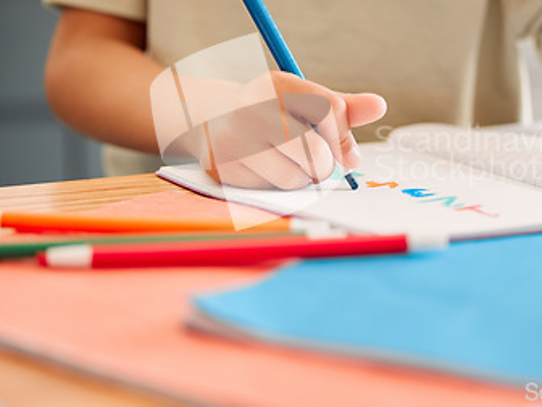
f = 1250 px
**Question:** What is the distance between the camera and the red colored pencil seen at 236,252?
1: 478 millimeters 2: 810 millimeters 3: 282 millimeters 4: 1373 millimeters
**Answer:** 1: 478 millimeters

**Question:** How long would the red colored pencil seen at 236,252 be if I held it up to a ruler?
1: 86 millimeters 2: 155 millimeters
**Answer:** 2: 155 millimeters

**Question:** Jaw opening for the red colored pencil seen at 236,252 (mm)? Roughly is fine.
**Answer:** 7 millimeters

